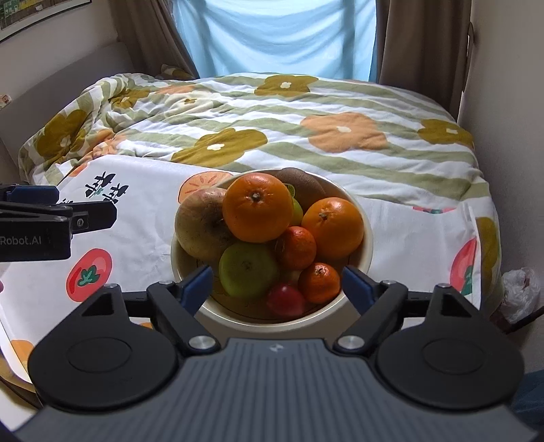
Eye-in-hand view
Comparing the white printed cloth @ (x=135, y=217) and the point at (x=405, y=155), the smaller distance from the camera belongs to the white printed cloth @ (x=135, y=217).
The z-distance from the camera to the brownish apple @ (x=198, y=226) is 8.6in.
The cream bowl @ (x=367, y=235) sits 9.1in from the camera.
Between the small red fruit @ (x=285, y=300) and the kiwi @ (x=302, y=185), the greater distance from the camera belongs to the kiwi.
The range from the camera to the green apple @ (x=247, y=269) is 7.9in.
